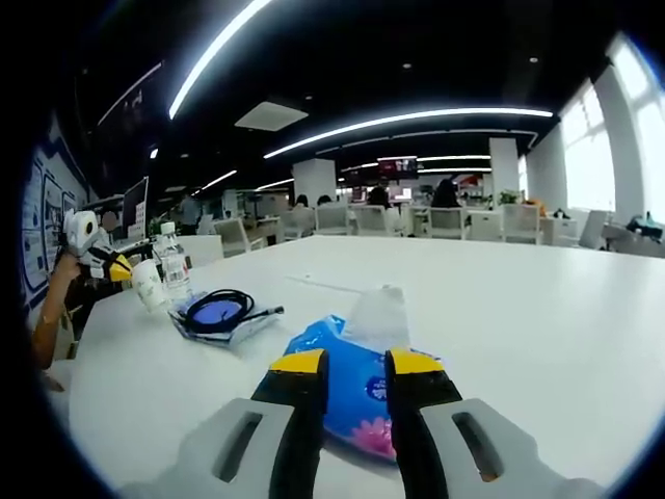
Camera-to-point at <341, 149> range? A rough figure will do. Around 503 cm
Between the point at <457, 330> and the tissue pack at <358, 385>, what's closest to the camera? The tissue pack at <358, 385>
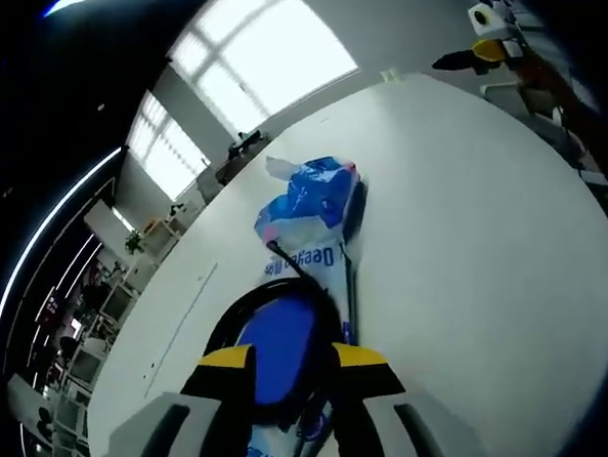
Camera-to-soft tissue pack at <312, 206> range? A rough figure will do. Around 23 cm
Between the point at <125, 139> and the point at <320, 148>, what's closest to the camera? The point at <320, 148>
